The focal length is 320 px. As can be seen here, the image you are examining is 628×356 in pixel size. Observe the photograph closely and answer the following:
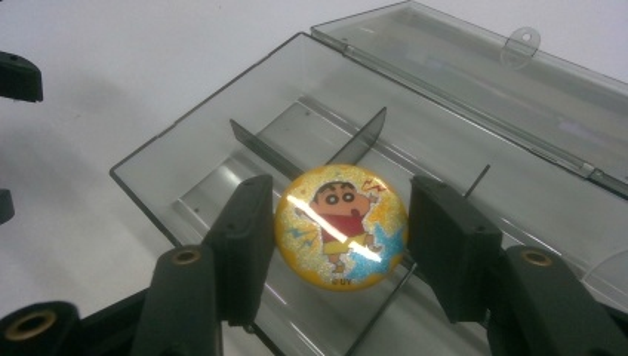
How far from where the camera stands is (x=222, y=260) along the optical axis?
0.069 m

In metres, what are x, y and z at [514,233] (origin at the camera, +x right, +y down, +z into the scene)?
(0.100, 0.028, 0.160)

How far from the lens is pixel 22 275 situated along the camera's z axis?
164mm

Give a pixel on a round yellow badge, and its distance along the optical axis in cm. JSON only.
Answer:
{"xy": [341, 226], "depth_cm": 8.7}

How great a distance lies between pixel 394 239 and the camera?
0.087 metres

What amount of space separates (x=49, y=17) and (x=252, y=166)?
26.2cm

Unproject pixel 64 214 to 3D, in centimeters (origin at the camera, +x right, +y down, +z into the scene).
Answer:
(-14.1, 2.1, 18.1)

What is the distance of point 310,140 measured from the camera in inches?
7.73

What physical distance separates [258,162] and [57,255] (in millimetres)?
116

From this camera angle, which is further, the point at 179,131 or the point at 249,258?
the point at 179,131

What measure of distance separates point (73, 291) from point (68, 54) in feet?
0.659

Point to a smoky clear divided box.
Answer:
(184, 157)

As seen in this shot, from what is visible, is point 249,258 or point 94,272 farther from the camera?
point 94,272

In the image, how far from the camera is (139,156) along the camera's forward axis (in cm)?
14.4

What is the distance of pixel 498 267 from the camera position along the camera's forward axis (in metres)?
0.068

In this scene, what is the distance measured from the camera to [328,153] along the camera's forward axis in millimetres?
191

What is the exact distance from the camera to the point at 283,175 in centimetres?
18.2

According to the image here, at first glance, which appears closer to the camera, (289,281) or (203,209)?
(289,281)

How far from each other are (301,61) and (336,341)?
15.2cm
